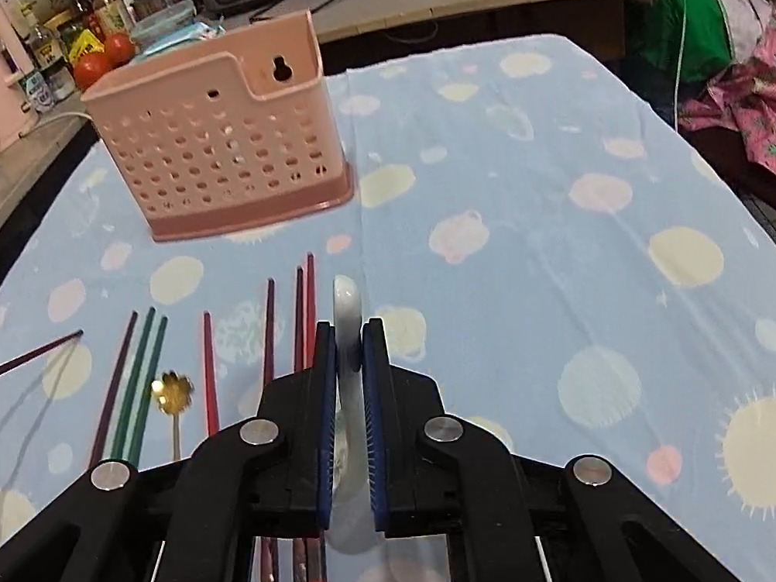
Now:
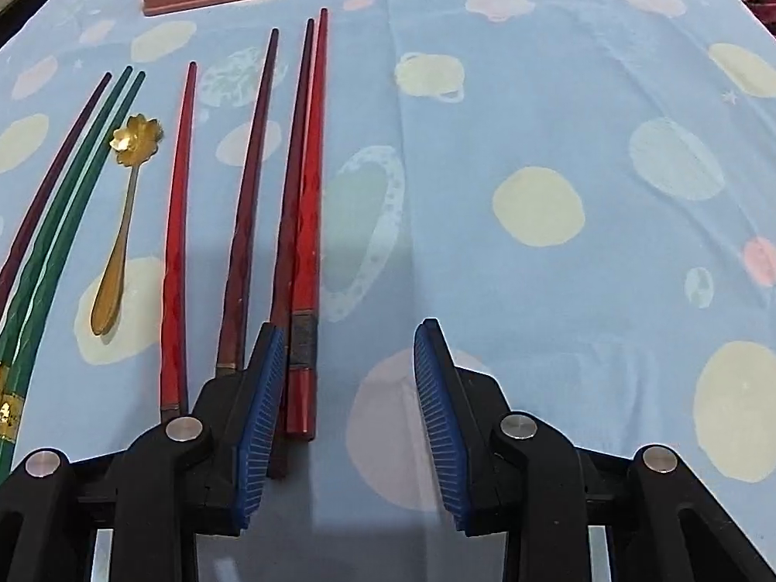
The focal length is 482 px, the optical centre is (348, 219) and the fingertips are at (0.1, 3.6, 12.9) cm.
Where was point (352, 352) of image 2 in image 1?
[348, 567]
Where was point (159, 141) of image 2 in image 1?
[191, 394]
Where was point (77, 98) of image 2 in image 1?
[112, 334]
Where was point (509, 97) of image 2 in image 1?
[462, 350]
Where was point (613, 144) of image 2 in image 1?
[545, 385]
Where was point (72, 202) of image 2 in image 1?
[130, 441]
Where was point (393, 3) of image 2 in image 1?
[367, 243]
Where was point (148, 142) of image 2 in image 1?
[182, 396]
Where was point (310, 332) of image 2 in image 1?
[320, 556]
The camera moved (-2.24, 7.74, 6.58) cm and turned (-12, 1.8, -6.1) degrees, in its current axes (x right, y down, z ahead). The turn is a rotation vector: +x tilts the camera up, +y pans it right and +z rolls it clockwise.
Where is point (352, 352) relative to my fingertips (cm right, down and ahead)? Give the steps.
In image 1: (348, 567)
Lens distortion: too large to triangulate
Depth by eye: about 14.3 cm
Right of the camera: about 0.1 cm
Down from the camera: about 4.1 cm
From the fingertips = (right, down, depth) - fingertips = (0.1, 4.1, 14.3) - (0.1, 3.6, 12.9) = (0.0, 0.5, 1.4) cm
Between the fingers? maybe
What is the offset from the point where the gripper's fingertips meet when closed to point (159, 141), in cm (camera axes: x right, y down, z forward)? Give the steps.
In image 1: (191, 394)
Lens distortion: too large to triangulate
Depth by eye: about 22.4 cm
Right of the camera: about -9.4 cm
Down from the camera: about -3.9 cm
From the fingertips = (right, down, depth) - fingertips = (-9.4, -3.9, 22.4) - (0.1, 3.6, 12.9) = (-9.5, -7.5, 9.5) cm
Between the fingers? no
